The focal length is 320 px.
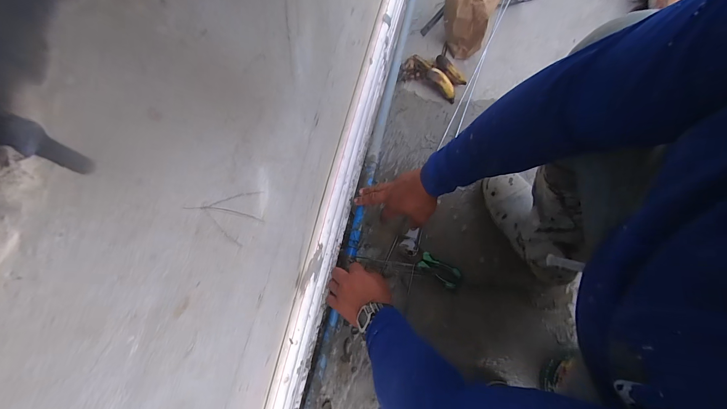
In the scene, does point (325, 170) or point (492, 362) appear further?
point (492, 362)

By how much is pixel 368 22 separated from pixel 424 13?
0.45 m

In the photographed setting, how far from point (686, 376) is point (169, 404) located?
10.81 inches

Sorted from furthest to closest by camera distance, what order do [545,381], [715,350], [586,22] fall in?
[586,22] > [545,381] > [715,350]

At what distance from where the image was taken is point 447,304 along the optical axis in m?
0.72

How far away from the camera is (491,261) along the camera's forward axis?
0.76 m

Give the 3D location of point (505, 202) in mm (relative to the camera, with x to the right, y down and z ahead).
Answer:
(336, -5, 743)

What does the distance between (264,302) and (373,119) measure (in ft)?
1.86

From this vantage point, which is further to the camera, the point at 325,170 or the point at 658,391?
the point at 325,170

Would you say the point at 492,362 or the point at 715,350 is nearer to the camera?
the point at 715,350

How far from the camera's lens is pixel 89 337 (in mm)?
98

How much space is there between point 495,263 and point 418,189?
32.0cm

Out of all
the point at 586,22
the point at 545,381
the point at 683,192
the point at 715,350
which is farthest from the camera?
the point at 586,22

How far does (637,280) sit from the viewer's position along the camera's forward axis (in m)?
0.23

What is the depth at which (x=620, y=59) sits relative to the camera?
0.28 meters

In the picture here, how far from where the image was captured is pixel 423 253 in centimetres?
74.2

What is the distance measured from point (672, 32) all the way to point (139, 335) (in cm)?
39.2

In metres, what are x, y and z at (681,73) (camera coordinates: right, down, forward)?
(0.252, -0.103, 0.249)

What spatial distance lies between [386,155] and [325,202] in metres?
0.37

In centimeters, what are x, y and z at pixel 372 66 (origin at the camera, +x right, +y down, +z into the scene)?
(1.6, -24.8, 56.8)

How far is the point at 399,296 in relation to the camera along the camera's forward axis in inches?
28.38

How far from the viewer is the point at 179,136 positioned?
117 millimetres

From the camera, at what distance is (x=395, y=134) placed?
82.9 centimetres
